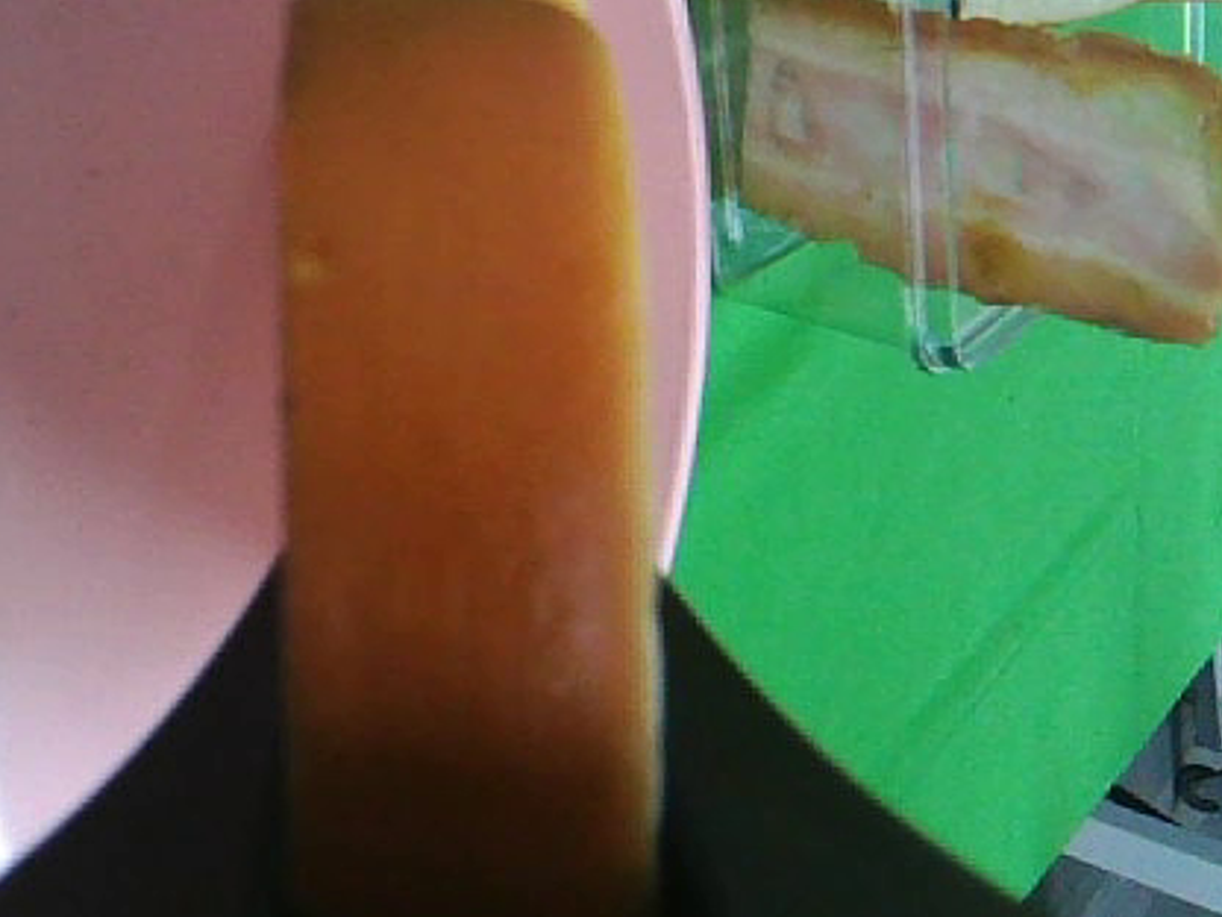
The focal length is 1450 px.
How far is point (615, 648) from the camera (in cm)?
7.2
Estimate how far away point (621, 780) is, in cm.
7.2
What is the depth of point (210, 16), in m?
0.175
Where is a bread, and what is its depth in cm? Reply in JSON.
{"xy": [468, 574], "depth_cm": 7.0}
